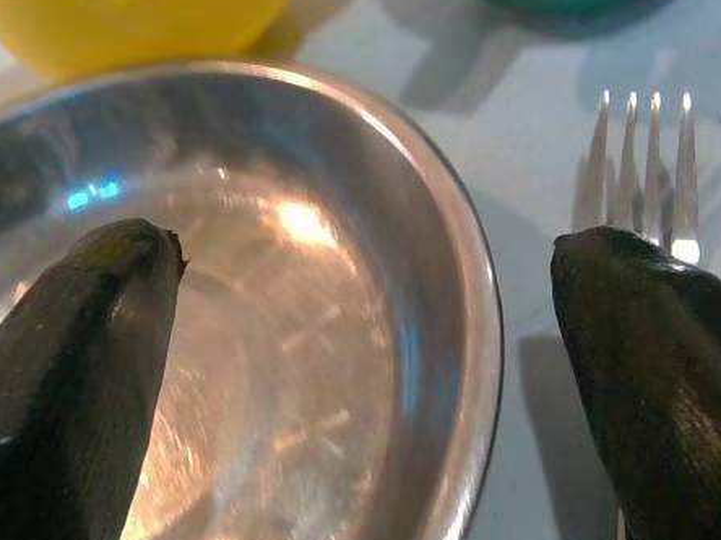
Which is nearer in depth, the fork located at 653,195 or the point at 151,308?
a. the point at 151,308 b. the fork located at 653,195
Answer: a
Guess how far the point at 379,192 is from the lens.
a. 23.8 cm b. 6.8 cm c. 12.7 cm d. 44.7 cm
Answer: c
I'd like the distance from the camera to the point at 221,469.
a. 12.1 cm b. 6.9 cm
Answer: a
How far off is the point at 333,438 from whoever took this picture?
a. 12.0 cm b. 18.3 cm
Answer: a
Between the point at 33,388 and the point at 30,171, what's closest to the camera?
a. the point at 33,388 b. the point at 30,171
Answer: a
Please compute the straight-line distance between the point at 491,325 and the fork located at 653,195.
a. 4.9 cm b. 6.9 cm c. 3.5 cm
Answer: b
